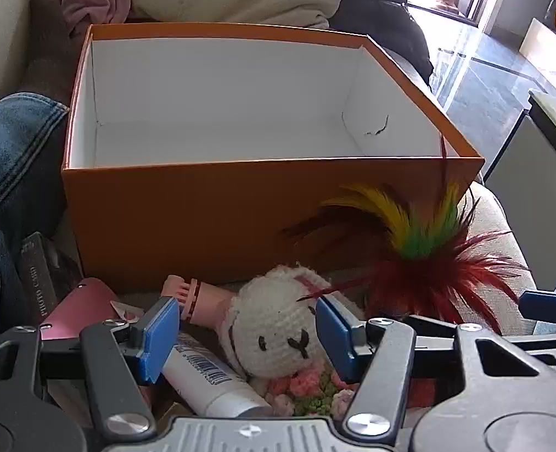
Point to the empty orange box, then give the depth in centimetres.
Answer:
192,214, 23.2 cm
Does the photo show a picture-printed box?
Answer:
nope
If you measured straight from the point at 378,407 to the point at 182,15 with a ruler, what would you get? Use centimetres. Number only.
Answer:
60.9
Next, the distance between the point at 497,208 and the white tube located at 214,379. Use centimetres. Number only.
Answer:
44.3
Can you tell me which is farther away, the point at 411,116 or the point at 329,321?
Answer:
point at 411,116
